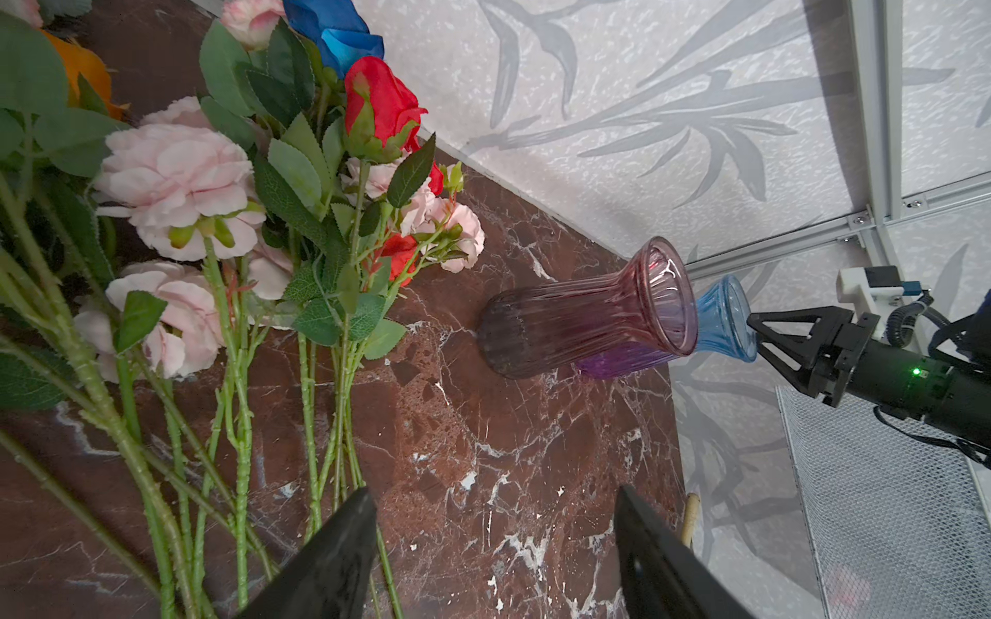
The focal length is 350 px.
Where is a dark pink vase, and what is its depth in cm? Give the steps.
Position in the image: (548, 325)
Opposite edges: (487, 362), (690, 289)
Apparent span = √((690 − 487)² + (362 − 289)²) = 216 px
True span ≈ 22.1 cm
Distance = focal length × true span ÷ apparent span = 350 × 22.1 ÷ 216 = 35.8 cm
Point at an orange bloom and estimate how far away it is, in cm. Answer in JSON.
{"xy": [84, 56], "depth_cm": 20.6}
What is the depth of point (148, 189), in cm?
17.3
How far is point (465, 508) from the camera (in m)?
0.363
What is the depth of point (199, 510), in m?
0.213
